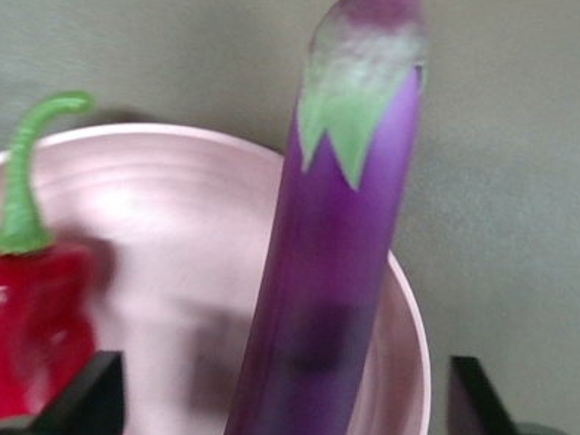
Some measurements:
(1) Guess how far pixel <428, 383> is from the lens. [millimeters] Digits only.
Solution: 212
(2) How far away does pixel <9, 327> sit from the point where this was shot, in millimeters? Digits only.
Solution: 169
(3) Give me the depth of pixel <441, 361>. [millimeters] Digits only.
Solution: 244
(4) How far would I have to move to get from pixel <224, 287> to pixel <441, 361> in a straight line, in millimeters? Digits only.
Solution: 99
